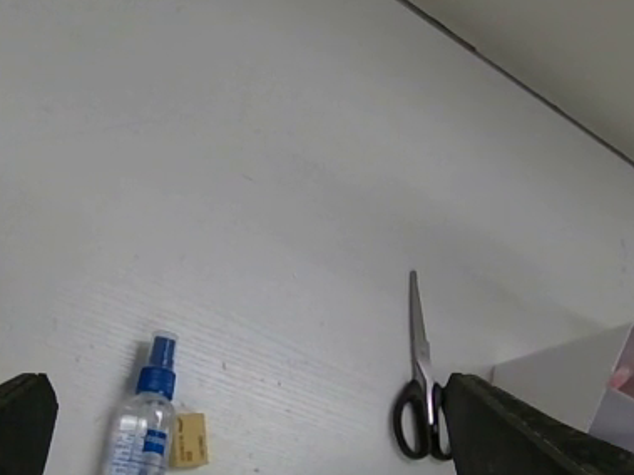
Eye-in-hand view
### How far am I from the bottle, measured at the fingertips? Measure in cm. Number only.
23.5

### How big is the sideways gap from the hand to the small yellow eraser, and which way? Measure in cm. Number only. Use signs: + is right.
-4.6

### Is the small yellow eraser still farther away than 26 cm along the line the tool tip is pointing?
no

